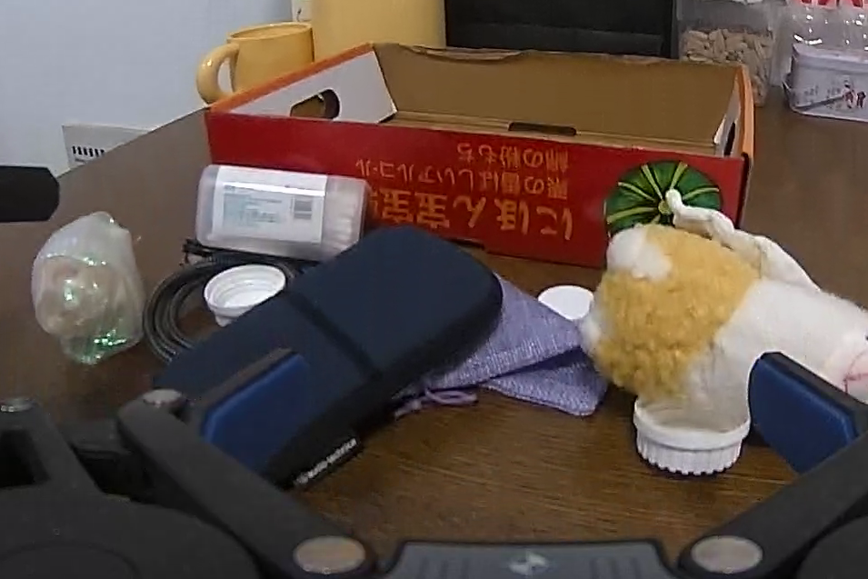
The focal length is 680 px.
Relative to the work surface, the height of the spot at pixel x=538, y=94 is 35 millimeters.
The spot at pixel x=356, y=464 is 0 millimeters above the work surface.
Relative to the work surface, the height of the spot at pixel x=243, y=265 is 17 millimeters.
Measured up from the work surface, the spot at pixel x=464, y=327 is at 31 millimeters.
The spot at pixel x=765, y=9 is 103 millimeters above the work surface.
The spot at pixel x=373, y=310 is 40 millimeters above the work surface.
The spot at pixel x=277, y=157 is 47 millimeters above the work surface.
